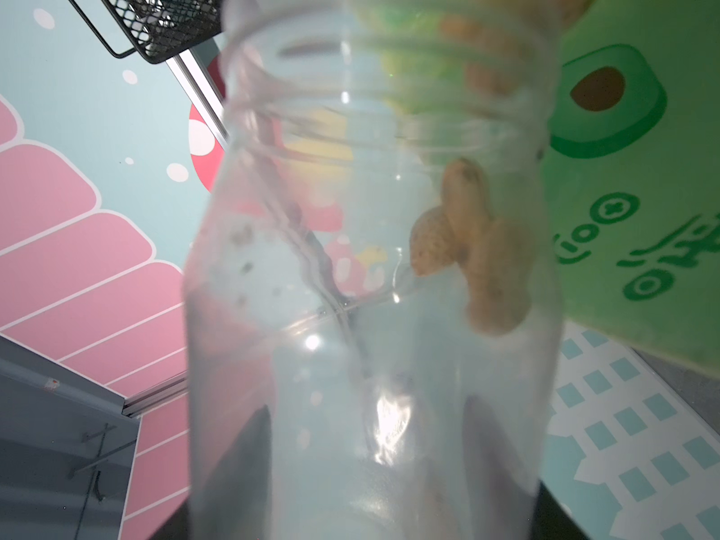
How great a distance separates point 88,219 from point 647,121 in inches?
23.94

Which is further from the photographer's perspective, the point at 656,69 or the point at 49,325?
the point at 49,325

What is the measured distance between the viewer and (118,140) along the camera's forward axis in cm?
39.0

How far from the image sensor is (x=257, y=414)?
236 mm

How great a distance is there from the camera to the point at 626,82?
0.401ft

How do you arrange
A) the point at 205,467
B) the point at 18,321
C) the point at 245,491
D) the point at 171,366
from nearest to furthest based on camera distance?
the point at 245,491
the point at 205,467
the point at 18,321
the point at 171,366

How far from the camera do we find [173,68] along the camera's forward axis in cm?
33.5

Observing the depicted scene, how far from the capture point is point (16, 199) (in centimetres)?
40.4

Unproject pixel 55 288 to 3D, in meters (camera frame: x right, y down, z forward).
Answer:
(-0.499, 0.028, 0.502)

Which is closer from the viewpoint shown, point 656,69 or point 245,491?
point 245,491

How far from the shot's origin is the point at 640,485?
16.13 inches

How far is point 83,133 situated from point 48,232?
0.547 feet

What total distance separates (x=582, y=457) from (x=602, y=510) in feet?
0.189

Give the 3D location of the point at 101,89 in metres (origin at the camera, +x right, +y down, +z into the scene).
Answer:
(-0.302, -0.198, 0.352)

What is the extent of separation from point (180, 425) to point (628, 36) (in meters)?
0.877

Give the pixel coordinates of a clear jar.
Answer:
(349, 327)

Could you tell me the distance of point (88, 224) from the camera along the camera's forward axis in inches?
17.69

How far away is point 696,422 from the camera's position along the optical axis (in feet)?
1.404
